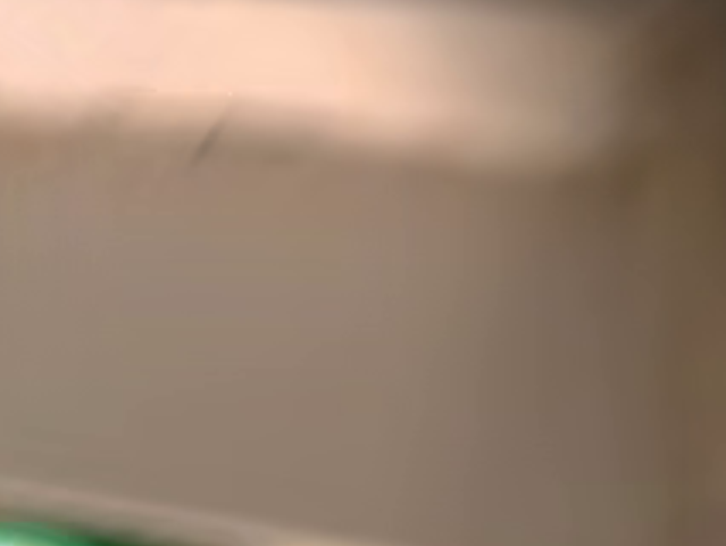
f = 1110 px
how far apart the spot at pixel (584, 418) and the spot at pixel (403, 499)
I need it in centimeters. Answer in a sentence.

The distance from the spot at pixel (584, 418) to the spot at pixel (403, 499) is 4.0 centimeters.

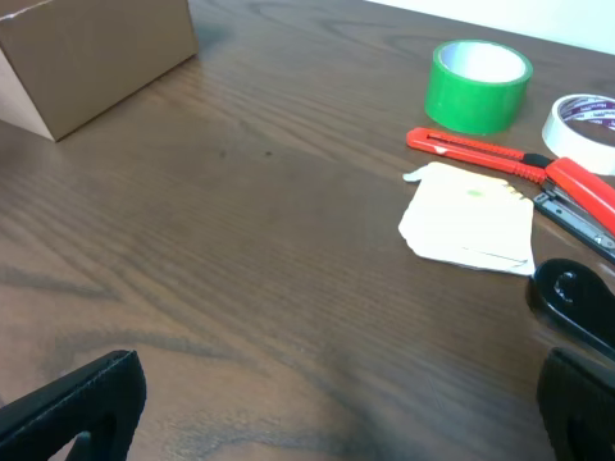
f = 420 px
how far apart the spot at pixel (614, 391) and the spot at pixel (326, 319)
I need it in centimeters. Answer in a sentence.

The distance from the spot at pixel (614, 391) to the spot at pixel (326, 319) is 18.7 centimeters.

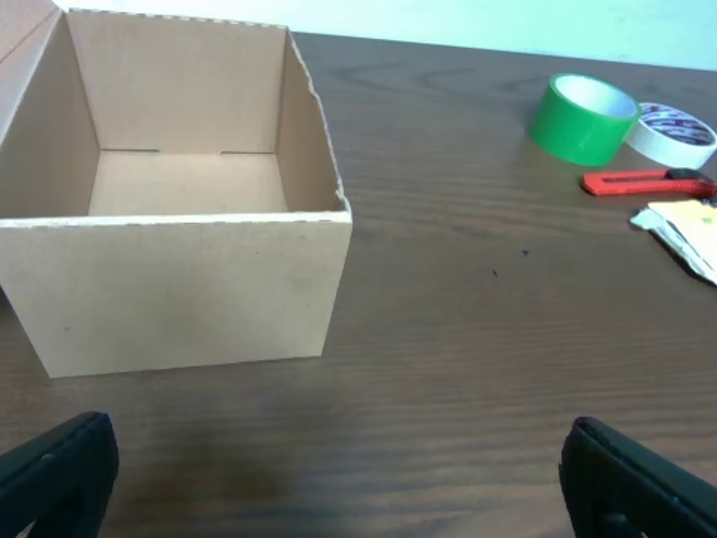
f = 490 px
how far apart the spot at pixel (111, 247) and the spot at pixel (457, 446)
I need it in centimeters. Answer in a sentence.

The distance from the spot at pixel (111, 247) to the spot at pixel (457, 446) is 18.3 centimeters.

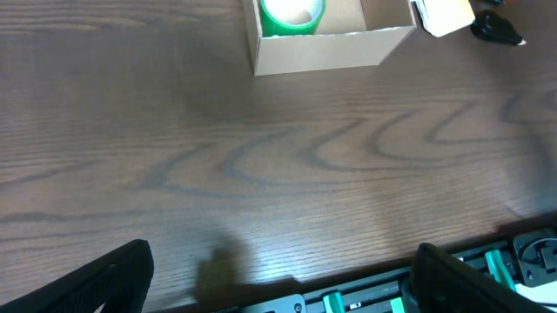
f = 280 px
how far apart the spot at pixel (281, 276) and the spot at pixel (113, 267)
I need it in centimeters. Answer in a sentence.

The distance from the spot at pixel (281, 276) to the spot at pixel (113, 267) is 31.1 centimeters.

